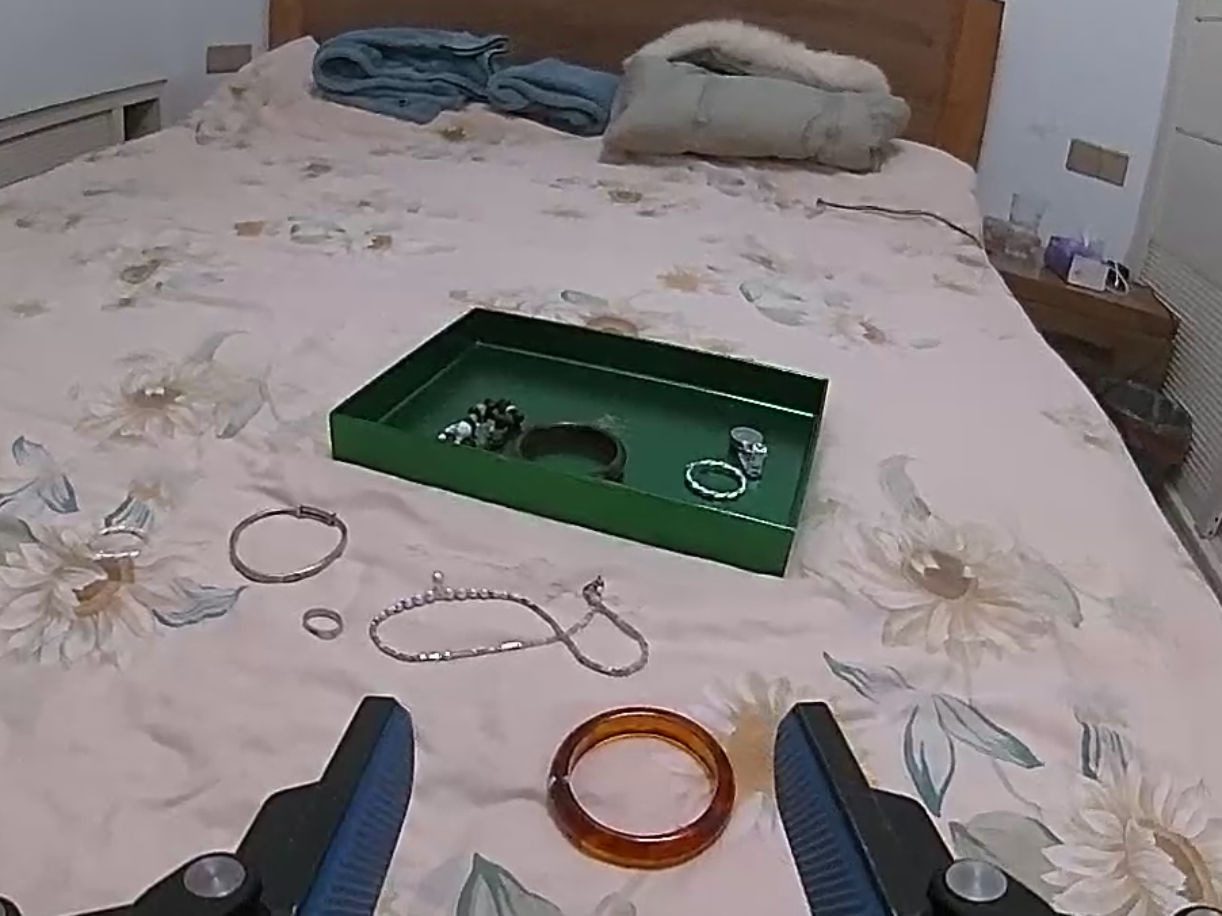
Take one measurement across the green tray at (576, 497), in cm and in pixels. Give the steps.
Physical span ≈ 31.2 cm
Opposite edges: (380, 373), (809, 480)
Apparent span = √((809 − 380)² + (480 − 373)²) = 442 px
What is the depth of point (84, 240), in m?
0.952
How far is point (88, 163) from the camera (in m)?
1.344
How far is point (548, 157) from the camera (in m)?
1.477
